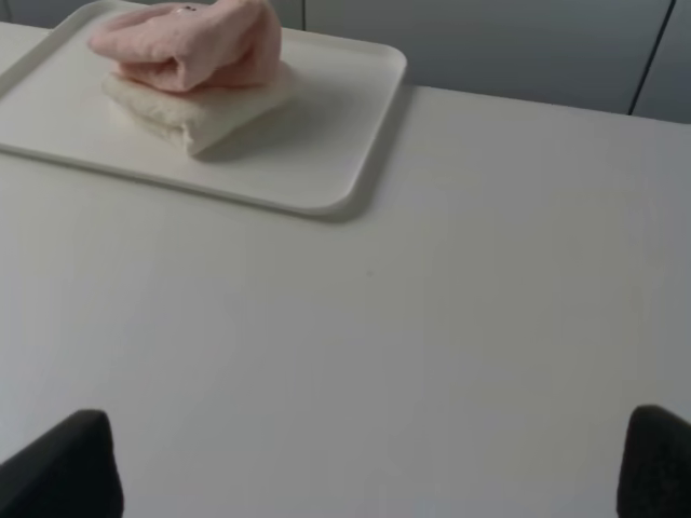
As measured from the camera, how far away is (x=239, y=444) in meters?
0.397

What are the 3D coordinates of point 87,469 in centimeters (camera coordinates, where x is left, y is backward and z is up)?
(4.2, -10.7, -3.4)

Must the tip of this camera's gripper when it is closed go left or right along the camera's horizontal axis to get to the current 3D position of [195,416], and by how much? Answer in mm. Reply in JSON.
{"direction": "left", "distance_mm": 97}

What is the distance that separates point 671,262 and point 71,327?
17.51 inches

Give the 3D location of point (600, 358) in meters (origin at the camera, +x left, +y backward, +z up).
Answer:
(-0.174, -0.444, -0.064)

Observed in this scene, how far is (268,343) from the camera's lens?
1.467 feet

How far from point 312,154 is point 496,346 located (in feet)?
0.818

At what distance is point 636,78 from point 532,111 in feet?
0.448

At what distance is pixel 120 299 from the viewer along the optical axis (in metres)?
0.473

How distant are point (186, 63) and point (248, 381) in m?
0.258

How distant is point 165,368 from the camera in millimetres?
433

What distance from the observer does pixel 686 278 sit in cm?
49.3

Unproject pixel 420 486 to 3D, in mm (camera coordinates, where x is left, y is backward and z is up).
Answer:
(-45, -382, -130)

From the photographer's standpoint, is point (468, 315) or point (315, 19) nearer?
point (468, 315)

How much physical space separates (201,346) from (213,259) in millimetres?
81

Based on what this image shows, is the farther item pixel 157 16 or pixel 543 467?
pixel 157 16

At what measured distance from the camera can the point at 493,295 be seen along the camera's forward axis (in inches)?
18.90

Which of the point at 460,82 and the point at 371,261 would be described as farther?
the point at 460,82

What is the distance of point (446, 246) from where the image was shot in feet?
1.685

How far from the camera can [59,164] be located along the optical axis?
1.889 ft

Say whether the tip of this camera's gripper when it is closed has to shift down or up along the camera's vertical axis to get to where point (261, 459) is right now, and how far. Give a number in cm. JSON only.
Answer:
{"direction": "down", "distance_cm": 8.6}

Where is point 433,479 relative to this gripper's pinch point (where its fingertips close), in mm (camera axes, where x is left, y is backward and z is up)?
(-48, -265, -96)

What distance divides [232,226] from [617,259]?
11.90 inches

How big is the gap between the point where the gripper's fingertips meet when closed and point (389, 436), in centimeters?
29.3

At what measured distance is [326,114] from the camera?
24.86 inches
